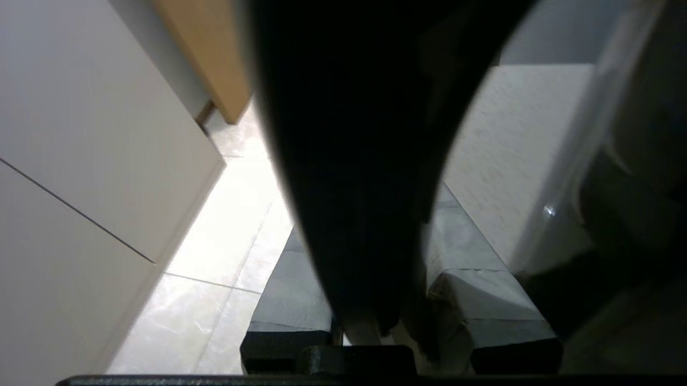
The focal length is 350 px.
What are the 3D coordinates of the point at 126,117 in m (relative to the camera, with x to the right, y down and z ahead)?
(-0.705, -0.270, 1.136)

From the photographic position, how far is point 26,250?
89.6 centimetres

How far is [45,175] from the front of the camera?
925 mm

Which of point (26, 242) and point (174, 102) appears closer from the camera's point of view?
point (26, 242)

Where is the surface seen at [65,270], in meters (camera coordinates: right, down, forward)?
(-0.793, 0.204, 0.992)

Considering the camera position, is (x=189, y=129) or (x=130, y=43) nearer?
(x=130, y=43)

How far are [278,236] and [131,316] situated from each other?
0.573 m

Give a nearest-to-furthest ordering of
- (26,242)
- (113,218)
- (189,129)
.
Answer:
(26,242) < (113,218) < (189,129)

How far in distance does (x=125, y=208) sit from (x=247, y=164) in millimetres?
579

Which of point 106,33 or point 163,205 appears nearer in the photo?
point 106,33

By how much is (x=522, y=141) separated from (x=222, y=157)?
1537 mm

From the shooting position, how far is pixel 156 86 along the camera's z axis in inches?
48.59

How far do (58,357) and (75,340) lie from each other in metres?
0.055

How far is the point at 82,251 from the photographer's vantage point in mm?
1034

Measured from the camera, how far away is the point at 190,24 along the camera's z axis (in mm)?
1503

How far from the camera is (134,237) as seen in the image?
119.9 cm

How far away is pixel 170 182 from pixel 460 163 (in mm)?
1310

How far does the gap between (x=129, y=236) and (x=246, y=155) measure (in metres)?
0.649

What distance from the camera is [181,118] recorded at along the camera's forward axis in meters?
1.356

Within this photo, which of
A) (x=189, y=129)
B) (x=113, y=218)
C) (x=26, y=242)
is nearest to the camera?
(x=26, y=242)

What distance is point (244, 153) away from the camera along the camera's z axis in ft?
5.524

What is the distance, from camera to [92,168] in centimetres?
103.9

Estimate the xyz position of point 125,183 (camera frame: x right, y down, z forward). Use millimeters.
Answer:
(-719, -54, 1150)
